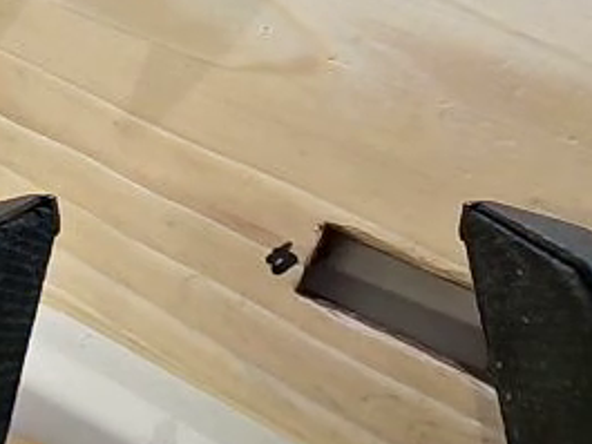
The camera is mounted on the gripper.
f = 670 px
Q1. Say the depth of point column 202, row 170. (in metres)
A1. ~0.124 metres.

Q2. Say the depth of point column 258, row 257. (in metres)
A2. ~0.118 metres.

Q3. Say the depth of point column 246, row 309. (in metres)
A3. ~0.116 metres.

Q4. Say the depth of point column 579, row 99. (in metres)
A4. ~0.119 metres.

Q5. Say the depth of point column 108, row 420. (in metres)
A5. ~0.137 metres.

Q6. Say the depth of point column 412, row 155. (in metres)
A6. ~0.120 metres.

